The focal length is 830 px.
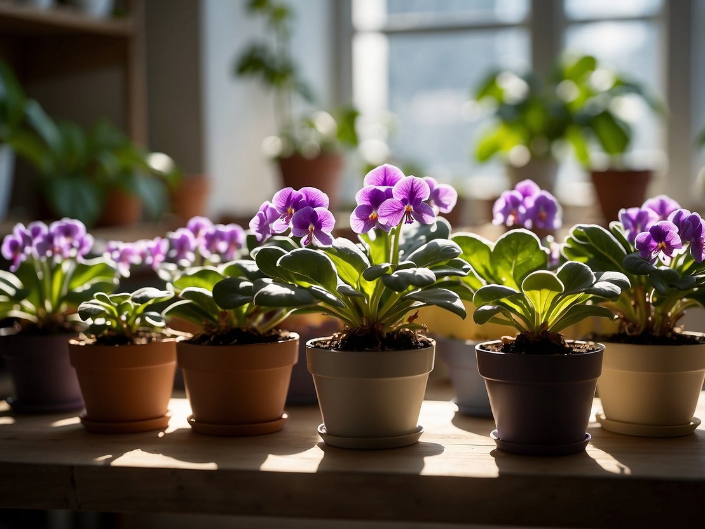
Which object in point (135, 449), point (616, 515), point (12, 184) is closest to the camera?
point (616, 515)

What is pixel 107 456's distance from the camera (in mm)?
1014

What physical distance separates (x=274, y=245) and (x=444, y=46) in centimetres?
257

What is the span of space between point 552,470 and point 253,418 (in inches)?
15.9

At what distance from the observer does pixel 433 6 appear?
3.48m

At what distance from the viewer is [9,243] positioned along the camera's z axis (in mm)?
1265

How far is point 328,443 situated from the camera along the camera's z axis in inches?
41.0

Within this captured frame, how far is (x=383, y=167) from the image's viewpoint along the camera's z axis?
103 centimetres

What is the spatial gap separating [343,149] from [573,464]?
8.20 feet

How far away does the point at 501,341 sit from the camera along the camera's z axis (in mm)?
1078

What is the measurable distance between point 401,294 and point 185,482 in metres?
0.35

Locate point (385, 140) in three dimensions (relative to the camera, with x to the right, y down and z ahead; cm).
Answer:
(14, -53, 353)

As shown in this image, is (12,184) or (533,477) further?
(12,184)

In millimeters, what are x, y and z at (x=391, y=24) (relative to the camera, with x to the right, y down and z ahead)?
(165, -1022, 3525)

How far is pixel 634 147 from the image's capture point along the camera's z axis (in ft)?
11.0

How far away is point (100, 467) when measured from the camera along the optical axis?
38.3 inches

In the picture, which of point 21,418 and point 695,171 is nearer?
point 21,418

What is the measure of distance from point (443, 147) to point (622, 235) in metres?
2.42

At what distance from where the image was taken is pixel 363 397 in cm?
101

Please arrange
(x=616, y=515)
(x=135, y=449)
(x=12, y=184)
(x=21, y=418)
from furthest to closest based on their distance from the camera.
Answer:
(x=12, y=184) > (x=21, y=418) > (x=135, y=449) > (x=616, y=515)

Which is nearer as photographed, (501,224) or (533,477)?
(533,477)

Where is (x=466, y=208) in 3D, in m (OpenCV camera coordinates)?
(0.41, -0.20, 3.01)

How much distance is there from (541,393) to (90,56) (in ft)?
7.28
